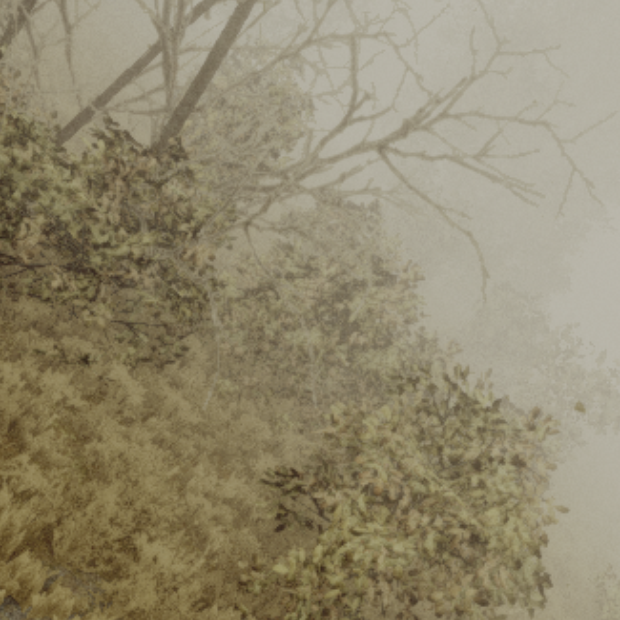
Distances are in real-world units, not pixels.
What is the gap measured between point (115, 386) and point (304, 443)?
9.36ft

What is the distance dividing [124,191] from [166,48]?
1.58 metres

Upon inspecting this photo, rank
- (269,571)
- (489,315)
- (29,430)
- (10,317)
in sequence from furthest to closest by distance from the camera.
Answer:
1. (489,315)
2. (10,317)
3. (29,430)
4. (269,571)

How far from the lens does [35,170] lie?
22.0ft

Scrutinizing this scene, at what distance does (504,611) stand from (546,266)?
22105 mm

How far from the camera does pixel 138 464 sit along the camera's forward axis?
606 cm

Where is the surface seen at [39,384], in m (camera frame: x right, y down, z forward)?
(-2.76, 0.84, 6.70)

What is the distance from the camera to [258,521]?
7209 mm

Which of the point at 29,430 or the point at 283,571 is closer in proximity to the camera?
the point at 283,571

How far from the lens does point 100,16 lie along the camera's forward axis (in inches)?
900

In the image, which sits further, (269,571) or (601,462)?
(601,462)

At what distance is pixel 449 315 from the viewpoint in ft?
89.3

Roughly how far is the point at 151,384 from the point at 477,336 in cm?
1596

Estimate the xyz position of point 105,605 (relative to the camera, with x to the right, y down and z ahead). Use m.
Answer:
(-1.62, 2.38, 4.81)

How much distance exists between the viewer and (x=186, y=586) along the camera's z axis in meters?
5.00

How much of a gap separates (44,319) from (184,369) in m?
1.77

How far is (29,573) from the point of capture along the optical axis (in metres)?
4.57

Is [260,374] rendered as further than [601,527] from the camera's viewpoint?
No

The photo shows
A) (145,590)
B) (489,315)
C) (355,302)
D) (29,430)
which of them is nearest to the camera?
(145,590)

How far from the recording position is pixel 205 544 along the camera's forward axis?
6.35m

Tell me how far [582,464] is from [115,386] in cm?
2100

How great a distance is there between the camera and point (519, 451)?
5522 mm

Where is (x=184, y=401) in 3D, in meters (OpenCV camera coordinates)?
(-1.44, 1.13, 7.31)
